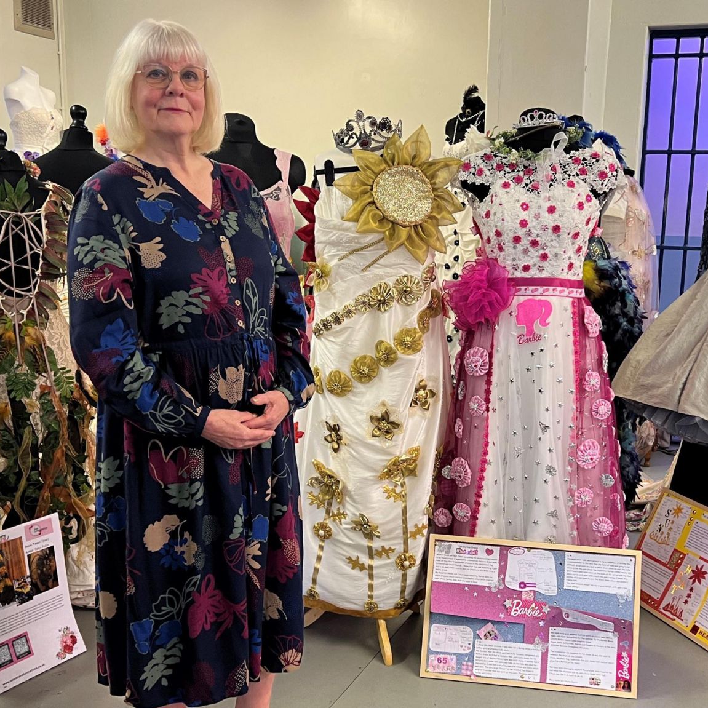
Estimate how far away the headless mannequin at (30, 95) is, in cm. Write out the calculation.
Endpoints: (3, 95), (55, 95)
Real size ≈ 28.5 cm
Apparent size = 55 − 3 = 52 px
Focal length ≈ 770 px
Distance = focal length × real size ÷ apparent size = 770 × 28.5 ÷ 52 = 422.0 cm
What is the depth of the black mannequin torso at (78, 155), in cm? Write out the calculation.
Endpoints: (86, 111), (40, 179)
Real size ≈ 27.4 cm
Apparent size = √((86 − 40)² + (179 − 111)²) = 82 px
Distance = focal length × real size ÷ apparent size = 770 × 27.4 ÷ 82 = 257.3 cm
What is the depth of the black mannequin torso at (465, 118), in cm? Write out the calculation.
Endpoints: (475, 84), (448, 144)
Real size ≈ 27.3 cm
Apparent size = √((475 − 448)² + (144 − 84)²) = 66 px
Distance = focal length × real size ÷ apparent size = 770 × 27.3 ÷ 66 = 318.5 cm
